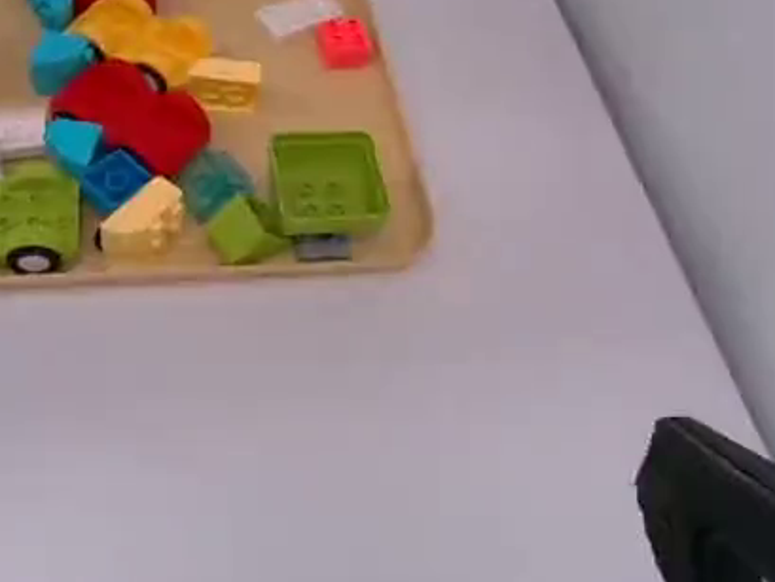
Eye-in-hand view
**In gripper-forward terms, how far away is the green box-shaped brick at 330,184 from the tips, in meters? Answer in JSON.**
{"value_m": 0.329}

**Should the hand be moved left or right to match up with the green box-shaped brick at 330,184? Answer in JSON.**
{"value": "right"}

